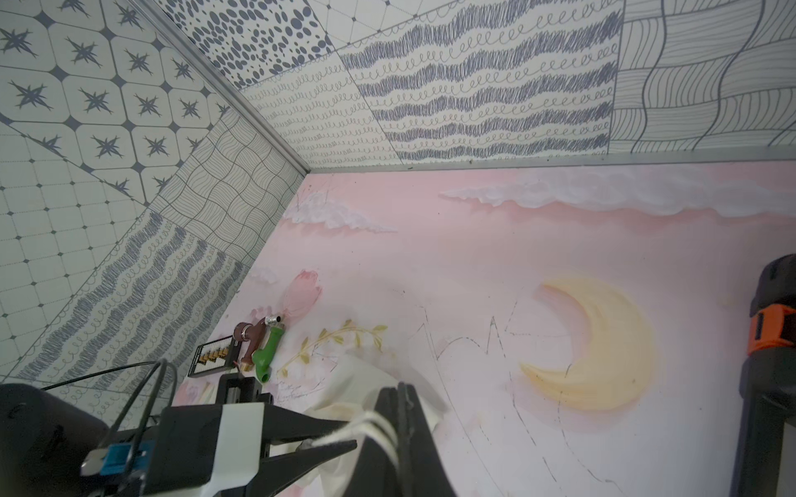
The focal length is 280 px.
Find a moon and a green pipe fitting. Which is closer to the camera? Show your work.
Moon: at (609, 377), depth ≈ 31.3 cm
Green pipe fitting: at (263, 356), depth ≈ 55.7 cm
Comparison: 31.3 < 55.7
Answer: moon
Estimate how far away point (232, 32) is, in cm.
56.7
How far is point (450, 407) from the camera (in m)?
0.37
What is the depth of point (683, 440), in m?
0.27
